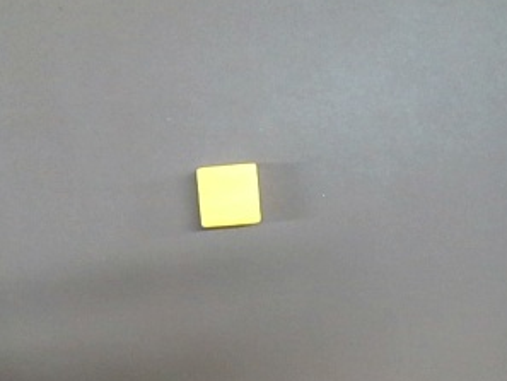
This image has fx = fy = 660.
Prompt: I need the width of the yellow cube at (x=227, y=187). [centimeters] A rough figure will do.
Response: 5 centimeters

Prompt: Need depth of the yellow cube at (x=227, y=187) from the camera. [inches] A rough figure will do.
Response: 22 inches

